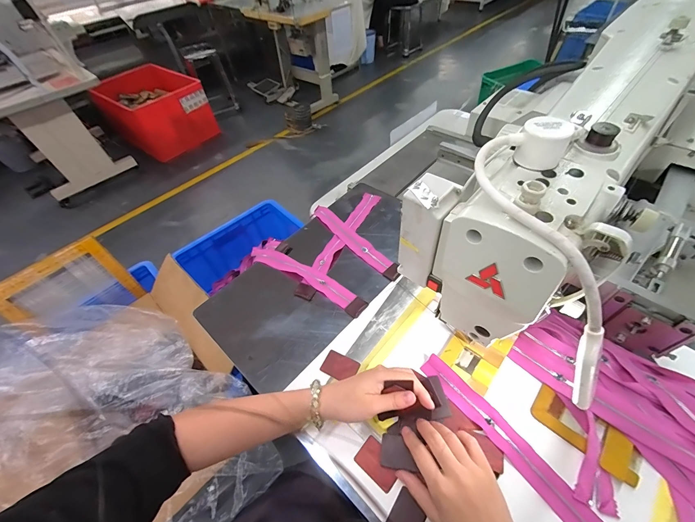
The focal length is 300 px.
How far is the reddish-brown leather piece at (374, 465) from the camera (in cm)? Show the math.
Edge pixels: (361, 447), (395, 482)
Actual size ~ 6.0 cm
Apparent size = sqrt((395 - 361)**2 + (482 - 447)**2) = 49 px
Distance from the camera = focal length * actual size / apparent size = 300 * 6.0 / 49 = 36.7 cm
